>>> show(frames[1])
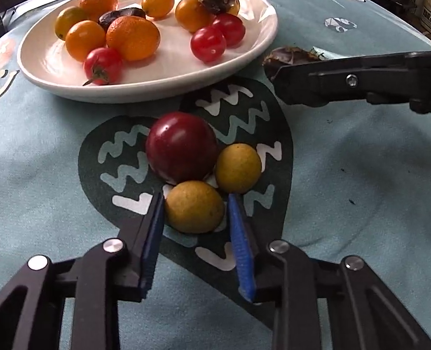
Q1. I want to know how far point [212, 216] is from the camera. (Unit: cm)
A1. The z-distance from the camera to point [212, 216] is 12 cm.

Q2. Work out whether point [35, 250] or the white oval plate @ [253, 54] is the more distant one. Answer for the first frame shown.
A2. Between the white oval plate @ [253, 54] and point [35, 250], the one that lies farther from the camera is the white oval plate @ [253, 54].

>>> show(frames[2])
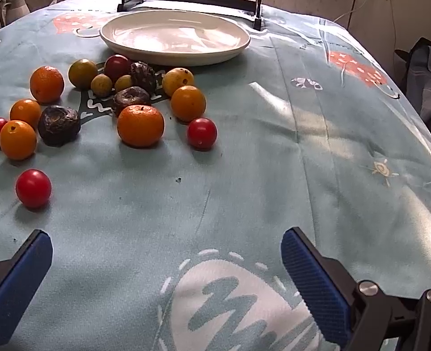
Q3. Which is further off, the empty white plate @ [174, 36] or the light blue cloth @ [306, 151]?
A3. Between the light blue cloth @ [306, 151] and the empty white plate @ [174, 36], the one that lies farther from the camera is the empty white plate.

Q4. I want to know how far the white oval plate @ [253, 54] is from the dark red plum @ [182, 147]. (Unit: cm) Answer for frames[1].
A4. Going straight from the white oval plate @ [253, 54] to the dark red plum @ [182, 147] covers 9 cm.

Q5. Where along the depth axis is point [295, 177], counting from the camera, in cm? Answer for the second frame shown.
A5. Relative to the camera, point [295, 177] sits at a depth of 25 cm.

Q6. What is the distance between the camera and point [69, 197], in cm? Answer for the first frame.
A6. The camera sees point [69, 197] at a depth of 13 cm.

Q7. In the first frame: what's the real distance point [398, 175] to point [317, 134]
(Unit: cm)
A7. The 3D distance between point [398, 175] and point [317, 134] comes to 7 cm.

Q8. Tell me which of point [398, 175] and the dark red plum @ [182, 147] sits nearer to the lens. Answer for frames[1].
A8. When point [398, 175] and the dark red plum @ [182, 147] are compared by distance to the camera, the closer is the dark red plum @ [182, 147].

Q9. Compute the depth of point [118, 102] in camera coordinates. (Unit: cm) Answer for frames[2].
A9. Point [118, 102] has a depth from the camera of 27 cm.

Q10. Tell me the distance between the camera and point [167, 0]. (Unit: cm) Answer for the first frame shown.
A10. From the look of it, point [167, 0] is 22 cm from the camera.

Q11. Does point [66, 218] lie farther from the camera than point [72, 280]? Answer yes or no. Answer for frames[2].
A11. Yes.

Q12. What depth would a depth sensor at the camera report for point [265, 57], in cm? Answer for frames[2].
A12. The camera is separated from point [265, 57] by 44 cm.

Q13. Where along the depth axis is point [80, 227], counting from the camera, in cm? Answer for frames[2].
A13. The z-distance from the camera to point [80, 227] is 18 cm.

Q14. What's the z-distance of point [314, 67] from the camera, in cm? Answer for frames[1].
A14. From the lens, point [314, 67] is about 10 cm away.

